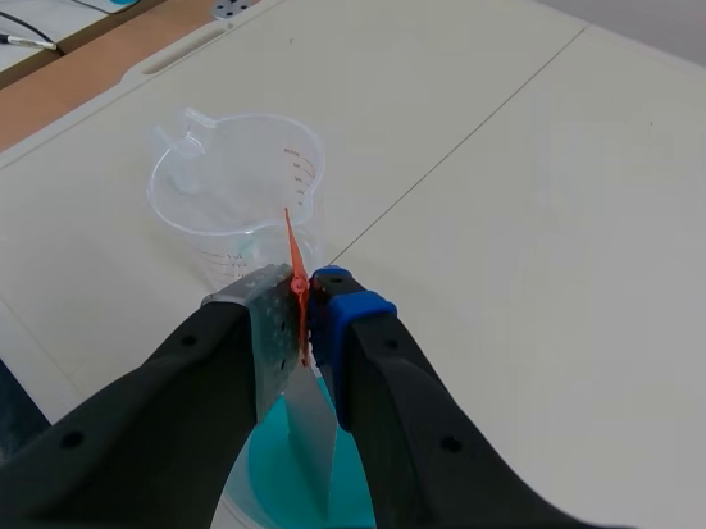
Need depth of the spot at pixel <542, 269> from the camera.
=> 12.8 inches
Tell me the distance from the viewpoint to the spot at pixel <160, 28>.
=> 34.1 inches
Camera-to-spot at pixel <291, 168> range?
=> 11.0 inches
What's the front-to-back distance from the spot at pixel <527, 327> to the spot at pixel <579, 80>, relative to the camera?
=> 4.8 inches
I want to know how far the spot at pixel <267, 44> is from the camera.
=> 18.3 inches
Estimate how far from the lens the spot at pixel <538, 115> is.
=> 15.9 inches
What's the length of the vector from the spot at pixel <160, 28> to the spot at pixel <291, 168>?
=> 29.5 inches
